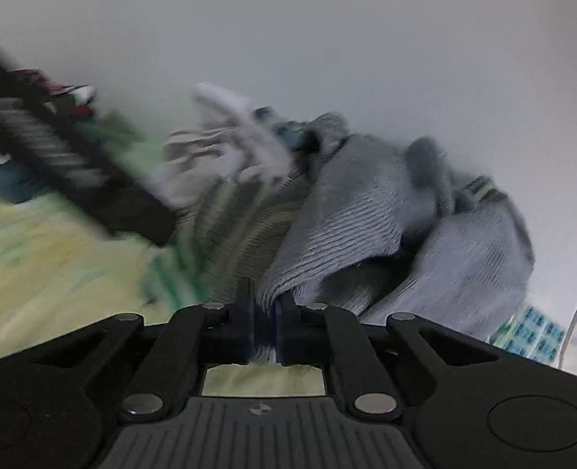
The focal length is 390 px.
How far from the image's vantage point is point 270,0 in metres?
0.345

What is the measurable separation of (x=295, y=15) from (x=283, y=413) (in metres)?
0.376

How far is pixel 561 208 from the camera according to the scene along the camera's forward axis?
13.92 inches

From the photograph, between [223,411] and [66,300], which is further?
[66,300]

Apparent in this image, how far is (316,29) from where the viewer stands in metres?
0.348

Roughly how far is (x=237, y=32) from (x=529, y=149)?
1.063ft

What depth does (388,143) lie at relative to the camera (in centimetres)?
38.4

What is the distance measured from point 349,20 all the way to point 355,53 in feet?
0.107

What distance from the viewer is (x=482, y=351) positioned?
0.075 meters

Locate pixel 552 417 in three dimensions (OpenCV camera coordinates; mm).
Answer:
(44, 32, 50)

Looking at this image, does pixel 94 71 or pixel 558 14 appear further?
pixel 94 71

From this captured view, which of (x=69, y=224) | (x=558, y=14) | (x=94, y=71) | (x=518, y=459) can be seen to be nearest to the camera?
(x=518, y=459)

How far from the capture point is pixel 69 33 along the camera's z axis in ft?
1.406

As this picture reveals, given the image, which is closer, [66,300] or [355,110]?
[66,300]

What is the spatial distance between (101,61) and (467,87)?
43.9 centimetres

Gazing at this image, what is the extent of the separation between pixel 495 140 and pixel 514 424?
14.22 inches

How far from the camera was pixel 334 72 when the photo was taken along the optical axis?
14.42 inches

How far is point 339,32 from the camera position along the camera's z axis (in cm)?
34.3

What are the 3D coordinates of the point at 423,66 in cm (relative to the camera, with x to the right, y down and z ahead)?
(13.0, -15.5, 33.6)

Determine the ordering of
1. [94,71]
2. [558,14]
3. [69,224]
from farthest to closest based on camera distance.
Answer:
1. [94,71]
2. [69,224]
3. [558,14]

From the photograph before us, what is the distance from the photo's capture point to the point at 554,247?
0.377 meters

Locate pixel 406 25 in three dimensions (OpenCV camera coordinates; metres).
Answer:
(0.113, -0.190, 0.320)

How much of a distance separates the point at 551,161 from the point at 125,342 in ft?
1.338
